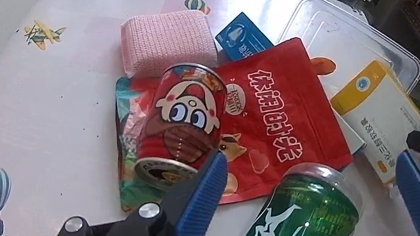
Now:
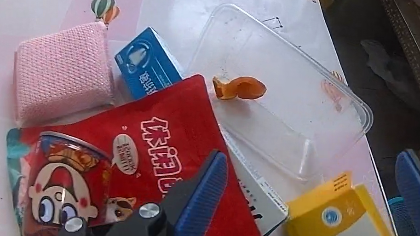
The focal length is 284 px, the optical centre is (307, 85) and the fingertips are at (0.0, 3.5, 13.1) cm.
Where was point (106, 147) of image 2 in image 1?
[224, 86]
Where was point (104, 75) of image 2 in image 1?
[212, 44]
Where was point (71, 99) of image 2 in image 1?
[185, 57]
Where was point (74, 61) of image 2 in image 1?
[184, 32]
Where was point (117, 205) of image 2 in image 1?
[223, 140]
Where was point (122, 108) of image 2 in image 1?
[229, 65]
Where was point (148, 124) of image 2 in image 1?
[254, 75]
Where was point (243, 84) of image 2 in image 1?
[319, 63]
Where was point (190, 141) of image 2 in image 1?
[291, 85]
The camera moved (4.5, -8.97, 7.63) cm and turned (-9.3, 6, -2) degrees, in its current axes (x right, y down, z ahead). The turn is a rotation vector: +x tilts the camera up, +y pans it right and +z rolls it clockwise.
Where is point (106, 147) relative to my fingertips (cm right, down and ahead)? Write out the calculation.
Match in image 1: (224, 86)
Lens distortion: too large to triangulate
Estimated depth ≈ 18.8 cm
Right of the camera ≈ -16.6 cm
Down from the camera ≈ 5.1 cm
Offset = (right, down, depth) − fingertips = (-16.6, 5.1, 18.8) − (0.0, 3.5, 13.1) = (-16.6, 1.6, 5.7) cm
Between the fingers? no
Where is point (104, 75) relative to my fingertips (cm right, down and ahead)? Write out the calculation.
Match in image 1: (212, 44)
Lens distortion: large, but it mostly cancels out here
Without the rotation = (212, 44) rotated by (9.3, -6, 2) degrees = (175, -12)
Disparity in y = -12 − 75 = -87 px
Pixels from centre = -12 − 85 = -97 px
Depth = (focal length × move down − pixels from centre × move ahead) / disparity = (284 × (-8.97) − (-97) × 7.63) / (-87) = (-2547.48 − (-740.11)) / (-87) = -1807.37 / (-87) = 20.8 cm
Right of the camera ≈ -18.3 cm
Down from the camera ≈ -0.9 cm
Offset = (right, down, depth) − fingertips = (-18.3, -0.9, 20.8) − (0.0, 3.5, 13.1) = (-18.3, -4.4, 7.7) cm
Between the fingers? no
